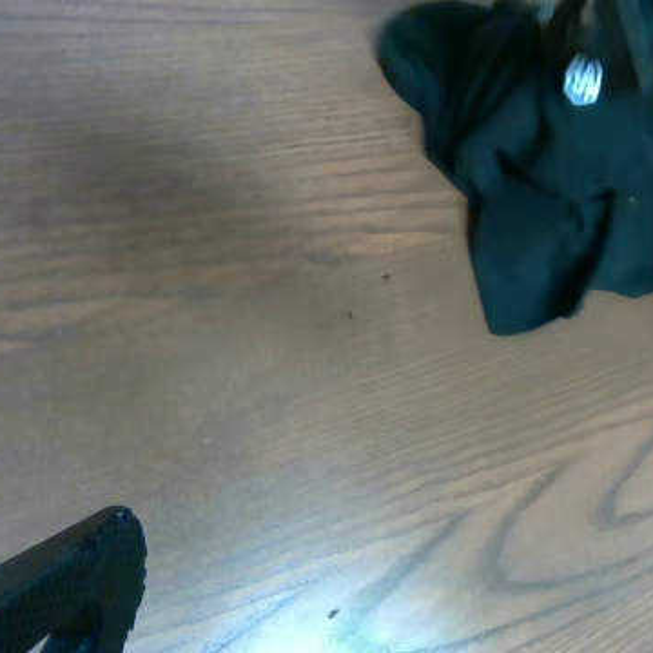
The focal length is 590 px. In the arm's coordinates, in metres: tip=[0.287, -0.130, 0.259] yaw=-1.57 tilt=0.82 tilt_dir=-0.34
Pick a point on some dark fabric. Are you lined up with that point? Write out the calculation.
Dark fabric: at (617, 187)
Where the gripper would land, going straight down: (254, 519)
Error right in the picture ≈ 0.229 m
Error up in the picture ≈ 0.228 m
Picture right, in the arm's axes = (cos(yaw), sin(yaw)) = (cos(-1.57), sin(-1.57)) = (0.001, -1.000)
Picture up, in the arm's axes = (-sin(yaw), cos(yaw)) = (1.000, 0.001)
Move = error right · picture right + error up · picture up = 0.229 · (0.001, -1.000) + 0.228 · (1.000, 0.001) = (0.228, -0.229) m
Target = tip + move = (0.287, -0.130) + (0.228, -0.229) = (0.515, -0.359) m
Length of the move = √(0.228² + (-0.229)²) = 0.323 m
Lined up (within 0.02 m)? 0.323 ≥ 0.02, so no
